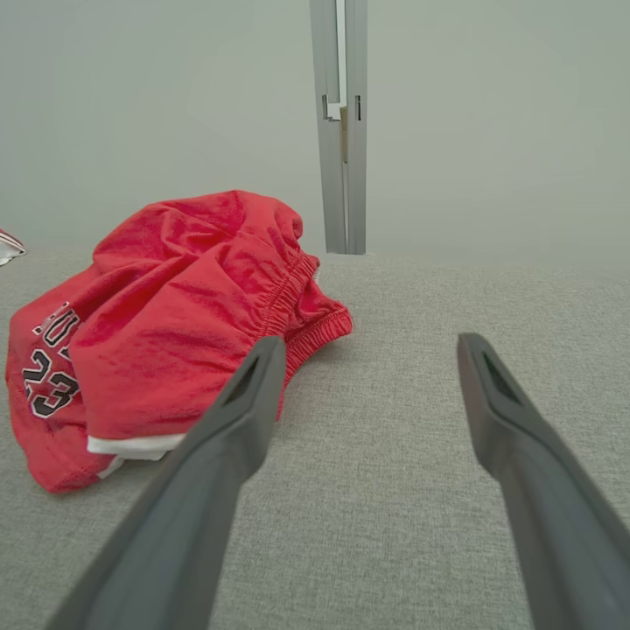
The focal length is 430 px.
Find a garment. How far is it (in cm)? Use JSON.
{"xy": [130, 342], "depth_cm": 21.2}
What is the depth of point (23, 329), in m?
0.244
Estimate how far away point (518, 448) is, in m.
0.075
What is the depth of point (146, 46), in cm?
66.5
